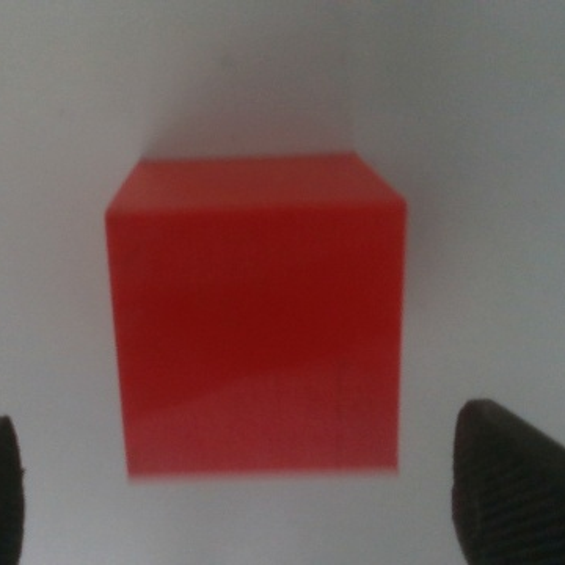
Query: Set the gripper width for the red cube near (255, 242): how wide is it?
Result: 49 mm, roughly.
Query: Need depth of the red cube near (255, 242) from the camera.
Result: Its depth is about 115 mm.
